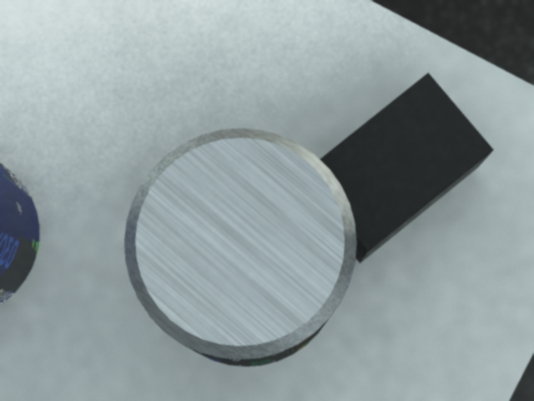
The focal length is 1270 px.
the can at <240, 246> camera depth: 15.7 inches
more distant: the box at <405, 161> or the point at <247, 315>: the box at <405, 161>
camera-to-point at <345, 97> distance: 20.5 inches
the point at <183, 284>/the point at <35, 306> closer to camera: the point at <183, 284>
